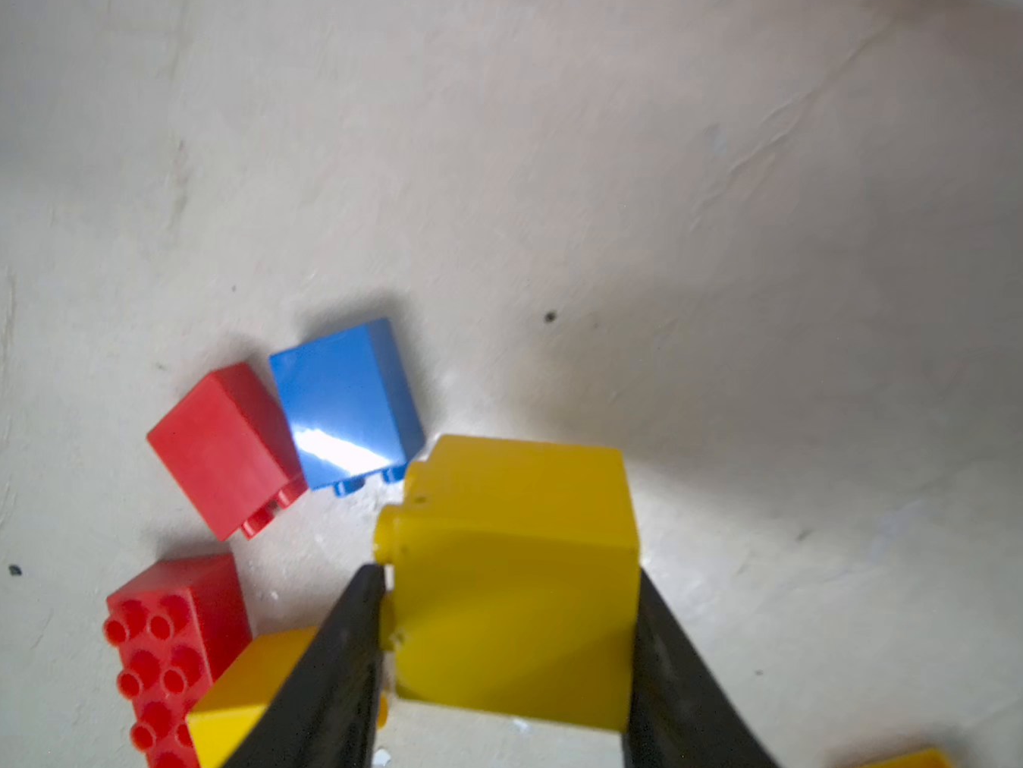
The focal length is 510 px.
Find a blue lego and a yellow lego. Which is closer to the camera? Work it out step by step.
Blue lego: at (349, 406), depth ≈ 14.6 cm
Yellow lego: at (505, 542), depth ≈ 8.1 cm
Comparison: 8.1 < 14.6
Closer: yellow lego
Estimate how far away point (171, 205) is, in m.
0.17
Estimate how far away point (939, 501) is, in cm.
13.2
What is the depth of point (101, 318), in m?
0.18
